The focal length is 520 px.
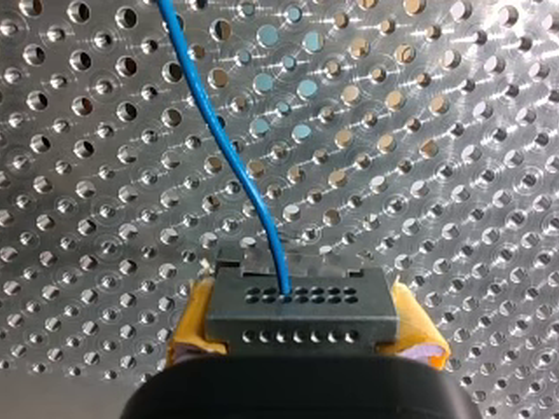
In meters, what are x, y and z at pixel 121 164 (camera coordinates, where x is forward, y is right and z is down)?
(0.254, -0.075, -0.021)

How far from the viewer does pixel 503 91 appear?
0.775 ft

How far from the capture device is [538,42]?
22.8 centimetres

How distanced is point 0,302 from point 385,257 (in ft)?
0.680

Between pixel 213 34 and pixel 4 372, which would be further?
pixel 4 372

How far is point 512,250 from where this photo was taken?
265mm

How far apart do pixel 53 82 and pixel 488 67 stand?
19.3 cm

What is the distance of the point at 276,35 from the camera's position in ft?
0.755

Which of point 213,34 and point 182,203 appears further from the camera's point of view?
point 182,203

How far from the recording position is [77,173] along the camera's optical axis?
0.256 m

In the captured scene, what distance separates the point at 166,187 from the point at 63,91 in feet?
0.203

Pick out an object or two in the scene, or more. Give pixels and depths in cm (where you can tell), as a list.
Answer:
- blue cable (222, 149)
- perforated table (514, 191): 25.4 cm
- connector (301, 308)

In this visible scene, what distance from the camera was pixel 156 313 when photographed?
0.285 m

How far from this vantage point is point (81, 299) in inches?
11.12

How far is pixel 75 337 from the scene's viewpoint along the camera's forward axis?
0.293 metres

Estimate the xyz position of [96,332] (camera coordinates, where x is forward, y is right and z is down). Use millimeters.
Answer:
(290, -100, 68)

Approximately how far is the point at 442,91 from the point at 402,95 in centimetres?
1.8

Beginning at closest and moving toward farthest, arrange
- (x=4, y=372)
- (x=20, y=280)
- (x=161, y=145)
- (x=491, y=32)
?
(x=491, y=32) < (x=161, y=145) < (x=20, y=280) < (x=4, y=372)
